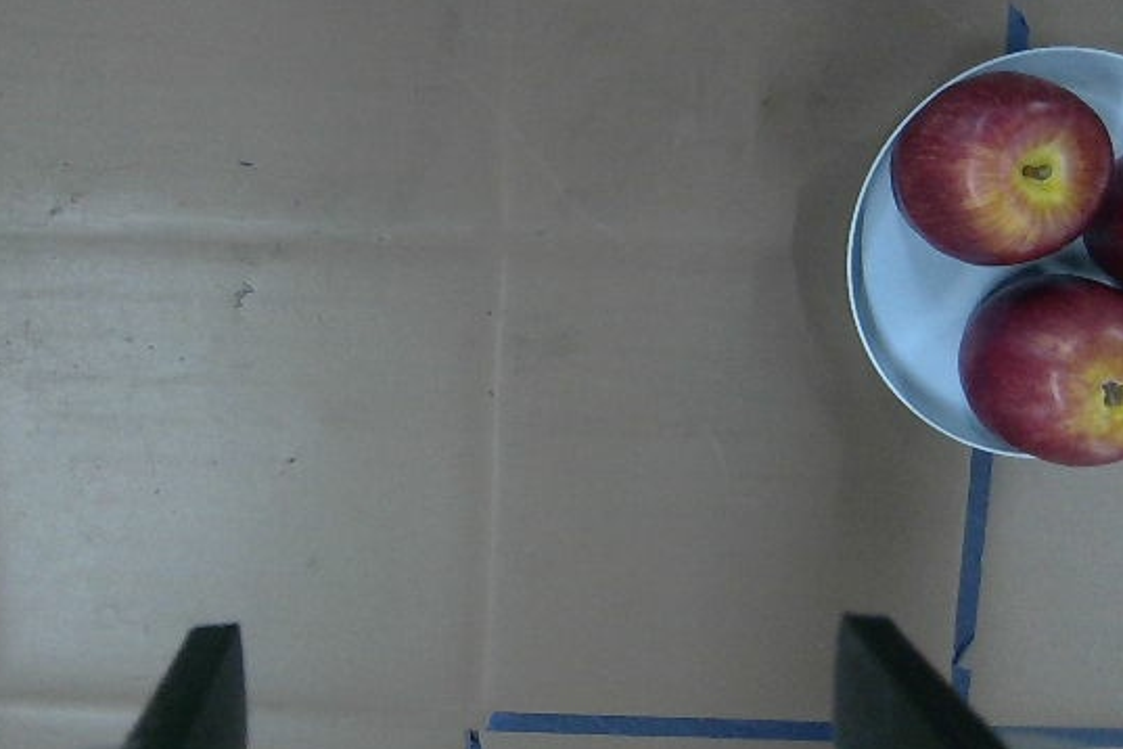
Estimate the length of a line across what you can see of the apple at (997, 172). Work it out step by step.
Physical span ~ 7.7 cm
Endpoints: (956, 255), (1044, 79)
Apparent span = sqrt((1044 - 956)**2 + (255 - 79)**2) = 197 px
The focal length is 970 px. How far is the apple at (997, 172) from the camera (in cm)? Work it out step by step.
Distance = focal length * physical span / apparent span = 970 * 7.7 / 197 = 37.9 cm
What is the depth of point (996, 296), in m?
0.434
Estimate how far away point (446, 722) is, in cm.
47.6
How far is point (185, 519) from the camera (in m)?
0.465
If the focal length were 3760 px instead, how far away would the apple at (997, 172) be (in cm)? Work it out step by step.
Distance = focal length * physical span / apparent span = 3760 * 7.7 / 197 = 147.0 cm
